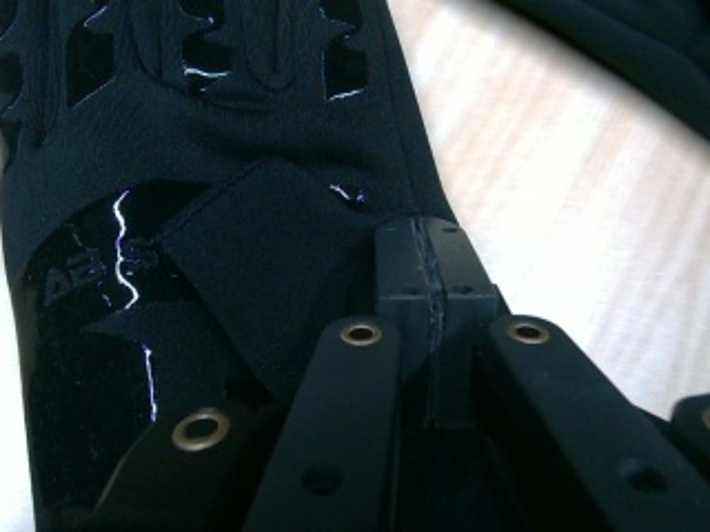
Q1. I want to know how far the spot at x=222, y=125 is from the camera.
A1. It's roughly 10.5 cm from the lens.

Q2. what is distance of the spot at x=549, y=136 to the camera
A2. Its depth is about 12.9 cm.

Q3. Find the distance between the spot at x=657, y=315 and the camera.
A3. It's about 11.6 cm away.

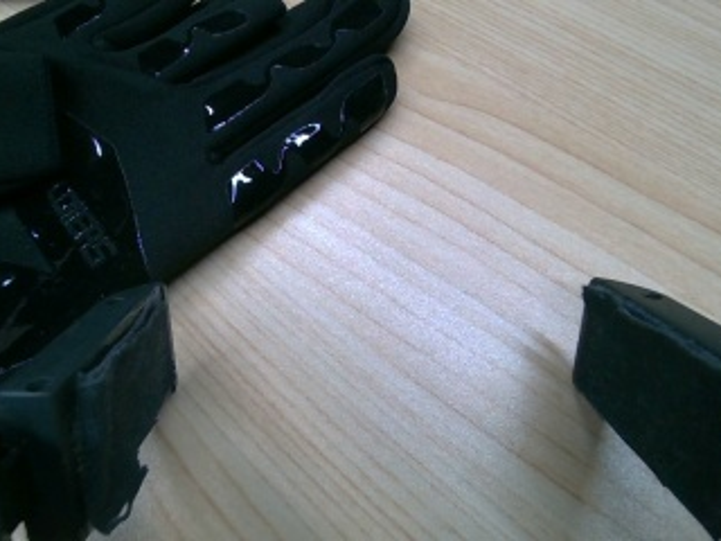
Q4. I want to know how far the spot at x=424, y=34 is from the camera.
A4. It's roughly 15.6 cm from the lens.

Q5. what is distance of the spot at x=152, y=258 to the camera
A5. Its depth is about 10.4 cm.

Q6. Find the distance between the spot at x=321, y=449 and the camera.
A6. It's about 9.6 cm away.

